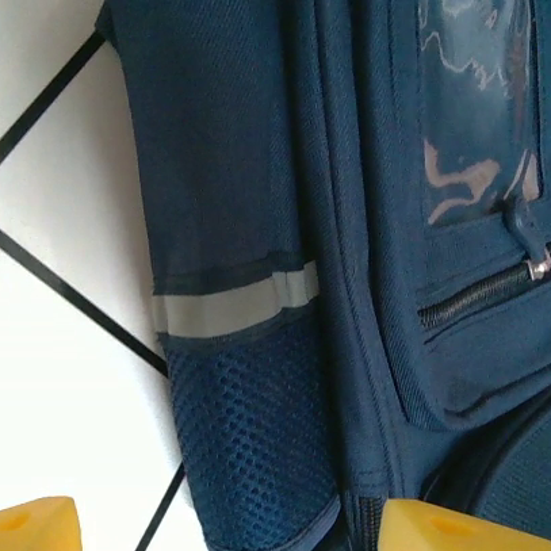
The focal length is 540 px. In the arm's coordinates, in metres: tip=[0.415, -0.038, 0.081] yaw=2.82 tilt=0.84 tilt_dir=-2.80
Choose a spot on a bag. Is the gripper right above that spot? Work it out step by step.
Bag: at (398, 192)
Where the gripper would land: (59, 455)
Error right in the image ≈ 0.073 m
Error up in the image ≈ 0.074 m
Image right, in the arm's axes = (cos(yaw), sin(yaw)) = (cos(2.82), sin(2.82)) = (-0.949, 0.316)
Image up, in the arm's axes = (-sin(yaw), cos(yaw)) = (-0.316, -0.949)
Move = error right · image right + error up · image up = 0.073 · (-0.949, 0.316) + 0.074 · (-0.316, -0.949) = (-0.093, -0.047) m
Goal = tip + move = (0.415, -0.038) + (-0.093, -0.047) = (0.322, -0.085) m
Distance to move = √((-0.093)² + (-0.047)²) = 0.104 m
Lined up (within 0.02 m)? 0.104 ≥ 0.02, so no
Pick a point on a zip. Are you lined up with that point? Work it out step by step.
Zip: at (511, 283)
Where the gripper would land: (59, 455)
Error right in the image ≈ 0.145 m
Error up in the image ≈ 0.052 m
Image right, in the arm's axes = (cos(yaw), sin(yaw)) = (cos(2.82), sin(2.82)) = (-0.949, 0.316)
Image up, in the arm's axes = (-sin(yaw), cos(yaw)) = (-0.316, -0.949)
Move = error right · image right + error up · image up = 0.145 · (-0.949, 0.316) + 0.052 · (-0.316, -0.949) = (-0.154, -0.004) m
Goal = tip + move = (0.415, -0.038) + (-0.154, -0.004) = (0.261, -0.042) m
Distance to move = √((-0.154)² + (-0.004)²) = 0.154 m
Lined up (within 0.02 m)? 0.154 ≥ 0.02, so no
